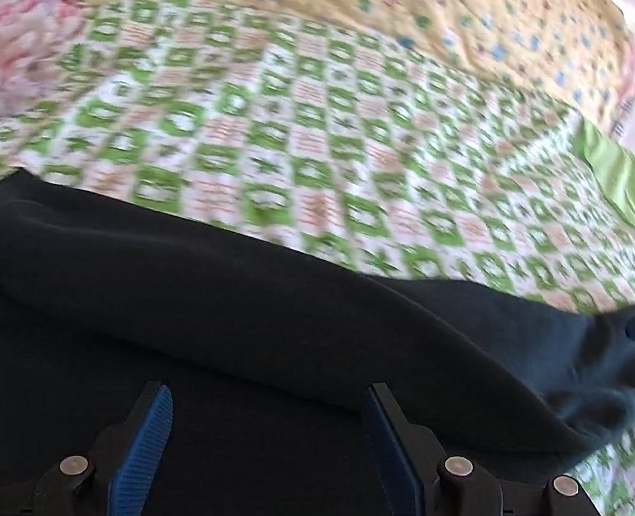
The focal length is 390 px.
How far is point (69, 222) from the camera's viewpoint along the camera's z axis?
16.9cm

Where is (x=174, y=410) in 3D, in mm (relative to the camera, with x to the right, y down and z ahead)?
(-58, 63, 144)

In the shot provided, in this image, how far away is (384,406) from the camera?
0.098 meters

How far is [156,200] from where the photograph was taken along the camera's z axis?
24.6 centimetres

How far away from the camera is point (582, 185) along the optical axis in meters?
0.551

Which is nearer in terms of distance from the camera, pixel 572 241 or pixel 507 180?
pixel 572 241

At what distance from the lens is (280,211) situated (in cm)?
27.8

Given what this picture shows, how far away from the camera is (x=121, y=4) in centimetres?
38.5

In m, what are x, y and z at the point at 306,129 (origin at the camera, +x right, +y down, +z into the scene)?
(-0.008, -0.126, 0.366)

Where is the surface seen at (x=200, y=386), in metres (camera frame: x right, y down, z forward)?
(-0.049, 0.054, 0.153)

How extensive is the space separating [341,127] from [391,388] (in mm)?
299

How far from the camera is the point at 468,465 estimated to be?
0.242 ft

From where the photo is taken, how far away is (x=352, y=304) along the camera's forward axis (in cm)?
17.1

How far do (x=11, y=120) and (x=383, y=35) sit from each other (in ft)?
1.695

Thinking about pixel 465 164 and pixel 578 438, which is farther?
pixel 465 164

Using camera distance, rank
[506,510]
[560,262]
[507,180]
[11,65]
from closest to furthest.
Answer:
[506,510] < [11,65] < [560,262] < [507,180]

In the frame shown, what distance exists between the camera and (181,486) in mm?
127

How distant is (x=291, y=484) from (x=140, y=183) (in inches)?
8.53

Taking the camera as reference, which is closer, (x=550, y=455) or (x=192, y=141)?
(x=550, y=455)

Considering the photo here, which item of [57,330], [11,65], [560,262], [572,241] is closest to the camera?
[57,330]

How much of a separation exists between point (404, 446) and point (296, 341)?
8.3 cm

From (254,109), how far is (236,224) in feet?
0.535

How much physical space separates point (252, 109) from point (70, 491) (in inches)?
14.22
